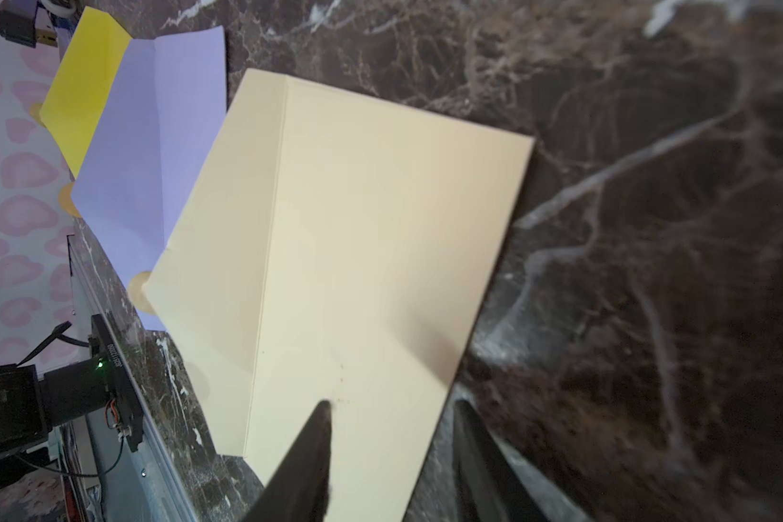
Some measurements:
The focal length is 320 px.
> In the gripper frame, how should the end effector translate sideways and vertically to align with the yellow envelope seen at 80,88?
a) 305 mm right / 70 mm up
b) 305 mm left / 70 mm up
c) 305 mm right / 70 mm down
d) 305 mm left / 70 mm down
b
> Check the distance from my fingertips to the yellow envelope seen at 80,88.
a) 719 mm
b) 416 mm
b
